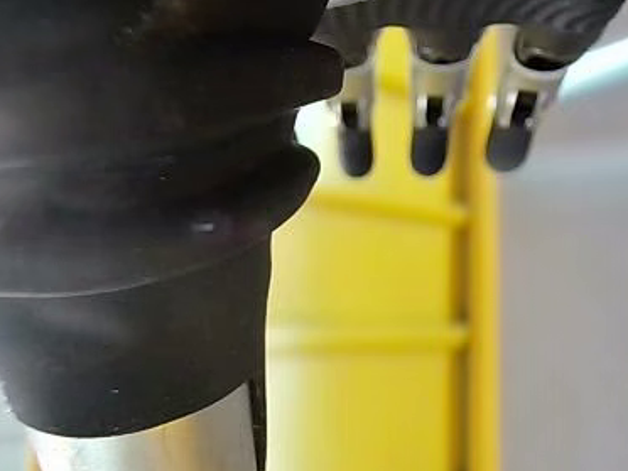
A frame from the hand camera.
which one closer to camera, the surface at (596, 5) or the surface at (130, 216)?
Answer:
The surface at (130, 216)
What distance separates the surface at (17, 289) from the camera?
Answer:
Approx. 59 mm
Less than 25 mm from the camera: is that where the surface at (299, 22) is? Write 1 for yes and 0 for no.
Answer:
0
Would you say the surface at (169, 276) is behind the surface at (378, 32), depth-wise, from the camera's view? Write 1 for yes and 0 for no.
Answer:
0
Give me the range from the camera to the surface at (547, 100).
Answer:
Approx. 142 mm
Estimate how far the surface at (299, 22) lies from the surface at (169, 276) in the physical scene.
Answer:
Approx. 34 mm
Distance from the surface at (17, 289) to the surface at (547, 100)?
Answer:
Approx. 137 mm
